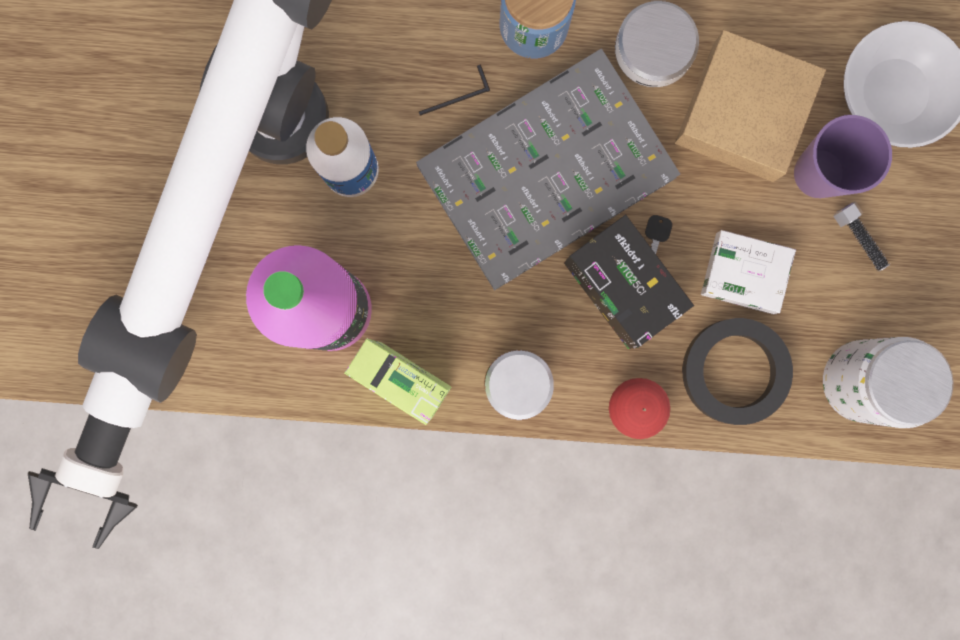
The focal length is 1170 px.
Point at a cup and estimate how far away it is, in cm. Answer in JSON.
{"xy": [844, 158], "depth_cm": 123.2}
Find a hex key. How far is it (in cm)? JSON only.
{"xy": [463, 97], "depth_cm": 124.6}
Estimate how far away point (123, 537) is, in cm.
213.0
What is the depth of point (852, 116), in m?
1.139
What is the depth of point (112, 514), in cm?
114.3
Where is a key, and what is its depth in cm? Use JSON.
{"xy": [658, 230], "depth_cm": 124.2}
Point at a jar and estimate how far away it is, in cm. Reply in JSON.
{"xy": [888, 382], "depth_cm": 109.9}
